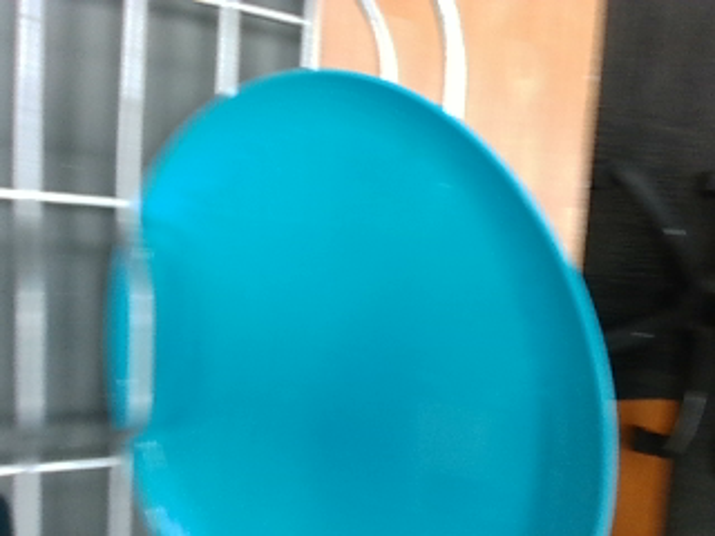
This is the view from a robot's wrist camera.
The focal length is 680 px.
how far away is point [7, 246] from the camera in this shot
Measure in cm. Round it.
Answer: 23 cm from the camera.
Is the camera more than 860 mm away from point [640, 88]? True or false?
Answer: true
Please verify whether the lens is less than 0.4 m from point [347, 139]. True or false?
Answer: true
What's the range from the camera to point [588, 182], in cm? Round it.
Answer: Somewhere near 135 cm.
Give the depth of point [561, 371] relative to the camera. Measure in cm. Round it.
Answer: The camera is 15 cm from point [561, 371].
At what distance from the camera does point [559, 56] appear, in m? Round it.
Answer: 0.37 m from the camera.
